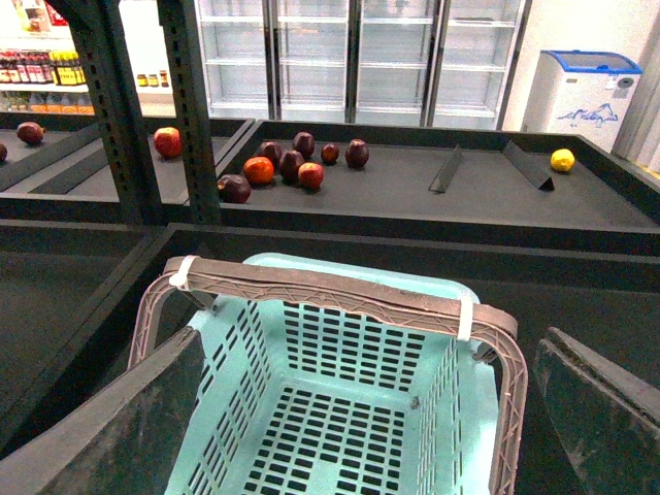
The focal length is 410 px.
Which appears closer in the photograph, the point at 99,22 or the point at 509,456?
the point at 509,456

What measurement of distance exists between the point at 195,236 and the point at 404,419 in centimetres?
53.9

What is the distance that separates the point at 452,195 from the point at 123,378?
47.56 inches

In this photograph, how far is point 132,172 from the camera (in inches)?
32.32

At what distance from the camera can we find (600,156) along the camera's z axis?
4.428 feet

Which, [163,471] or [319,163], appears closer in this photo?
[163,471]

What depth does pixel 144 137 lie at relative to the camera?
83.0 centimetres

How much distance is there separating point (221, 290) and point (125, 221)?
683 mm

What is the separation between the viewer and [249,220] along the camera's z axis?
95.3 centimetres

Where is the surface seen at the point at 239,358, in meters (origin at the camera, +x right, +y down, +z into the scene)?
(-0.110, 0.130, 0.502)

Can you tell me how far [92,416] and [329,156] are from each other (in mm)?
1383

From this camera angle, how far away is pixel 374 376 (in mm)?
572

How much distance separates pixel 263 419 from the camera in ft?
1.769

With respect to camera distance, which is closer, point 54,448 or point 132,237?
point 54,448

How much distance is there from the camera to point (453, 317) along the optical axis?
273 mm

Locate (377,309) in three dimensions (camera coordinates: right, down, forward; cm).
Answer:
(3.3, 4.0, 28.4)

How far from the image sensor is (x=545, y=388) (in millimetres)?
96
